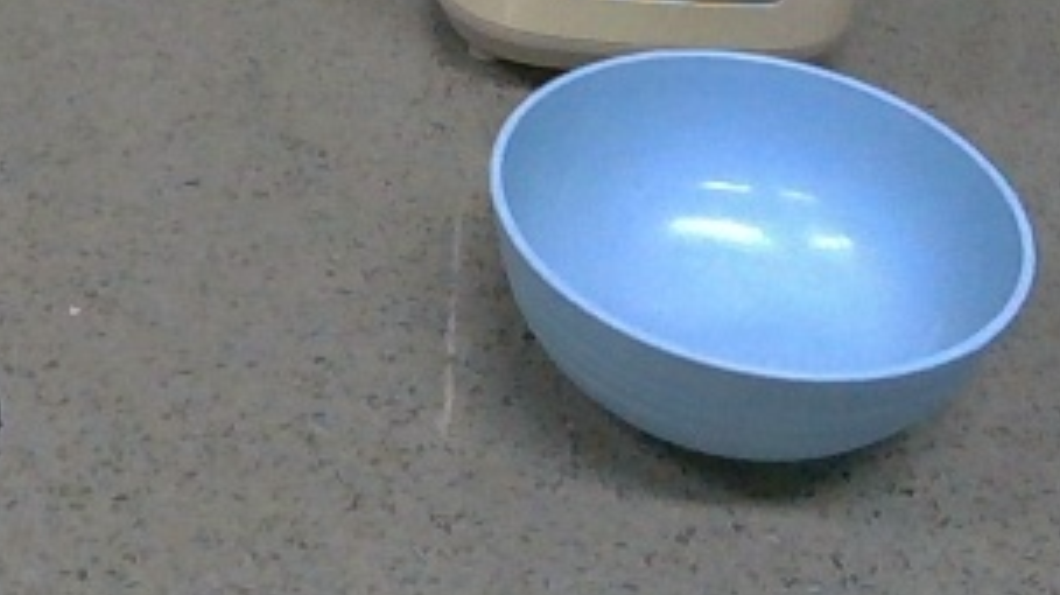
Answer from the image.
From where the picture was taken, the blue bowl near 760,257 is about 0.413m away.
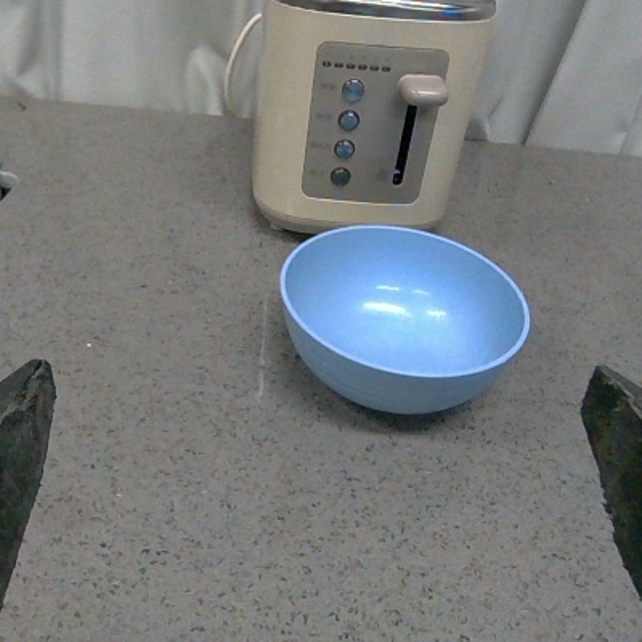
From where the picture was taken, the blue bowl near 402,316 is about 0.416m away.
